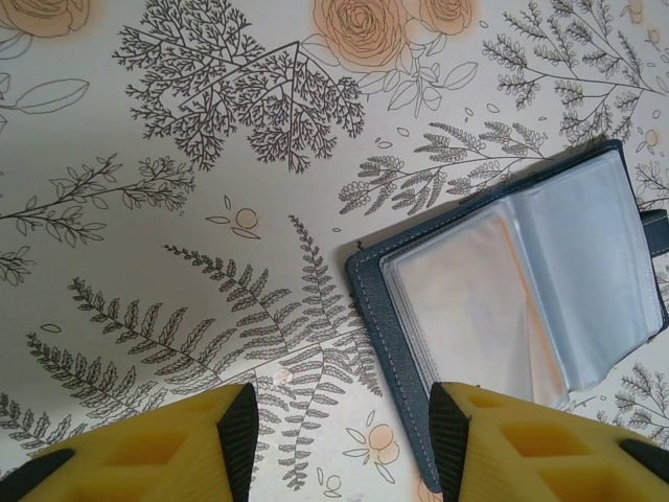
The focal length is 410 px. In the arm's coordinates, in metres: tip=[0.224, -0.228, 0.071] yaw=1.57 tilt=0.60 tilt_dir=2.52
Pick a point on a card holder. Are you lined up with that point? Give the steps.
Card holder: pixel (518, 293)
Going straight down, the gripper lands at: (285, 351)
Gap right in the image ≈ 0.098 m
Gap up in the image ≈ 0.018 m
Image right, in the arm's axes = (cos(yaw), sin(yaw)) = (cos(1.57), sin(1.57)) = (0.001, 1.000)
Image up, in the arm's axes = (-sin(yaw), cos(yaw)) = (-1.000, 0.001)
Move = gap right × image right + gap up × image up = 0.098 × (0.001, 1.000) + 0.018 × (-1.000, 0.001) = (-0.018, 0.098) m
Goal = tip + move = (0.224, -0.228) + (-0.018, 0.098) = (0.206, -0.130) m
Distance to move = √((-0.018)² + 0.098²) = 0.100 m
Lined up (within 0.02 m)? 0.100 ≥ 0.02, so no
